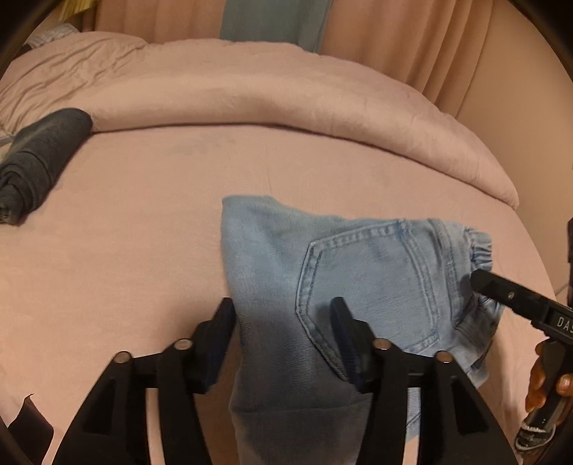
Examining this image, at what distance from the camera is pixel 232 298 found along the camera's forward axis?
12.6 centimetres

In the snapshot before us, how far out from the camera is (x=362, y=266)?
14.1 centimetres

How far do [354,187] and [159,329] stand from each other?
0.832 feet

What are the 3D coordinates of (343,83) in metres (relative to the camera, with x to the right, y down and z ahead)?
(0.134, -0.376, 0.399)

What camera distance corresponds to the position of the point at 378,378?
2.41 inches

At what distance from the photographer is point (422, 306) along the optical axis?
0.421 feet

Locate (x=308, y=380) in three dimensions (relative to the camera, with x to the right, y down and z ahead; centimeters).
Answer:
(1.3, 7.3, 10.3)

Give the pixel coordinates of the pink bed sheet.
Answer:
(143, 250)

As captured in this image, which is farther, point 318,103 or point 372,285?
point 318,103

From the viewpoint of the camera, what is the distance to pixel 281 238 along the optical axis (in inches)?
5.78

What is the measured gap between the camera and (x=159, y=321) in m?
0.13

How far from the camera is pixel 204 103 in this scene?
0.865ft

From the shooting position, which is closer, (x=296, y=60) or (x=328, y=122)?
(x=328, y=122)

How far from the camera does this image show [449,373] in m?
0.05

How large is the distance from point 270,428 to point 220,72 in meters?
0.43

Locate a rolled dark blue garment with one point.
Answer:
[39,157]

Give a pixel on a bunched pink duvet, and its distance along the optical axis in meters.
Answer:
[287,97], 0.278 meters

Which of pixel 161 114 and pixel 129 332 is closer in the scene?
pixel 129 332

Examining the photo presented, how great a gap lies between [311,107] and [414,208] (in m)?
0.21

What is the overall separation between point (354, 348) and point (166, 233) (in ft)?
0.55
